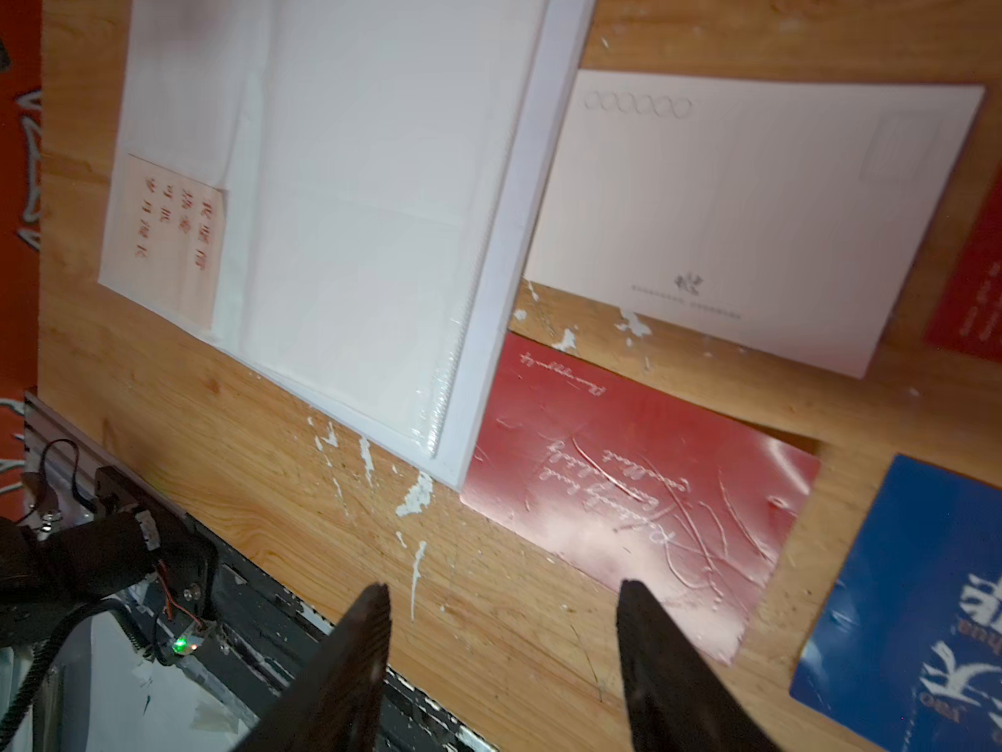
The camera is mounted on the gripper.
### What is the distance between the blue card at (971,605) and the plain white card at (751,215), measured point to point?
I'd say 15 cm.

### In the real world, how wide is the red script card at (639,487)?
That'd be about 9 cm.

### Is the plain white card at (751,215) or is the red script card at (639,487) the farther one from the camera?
The red script card is further.

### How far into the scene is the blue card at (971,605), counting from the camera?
15 cm, roughly.

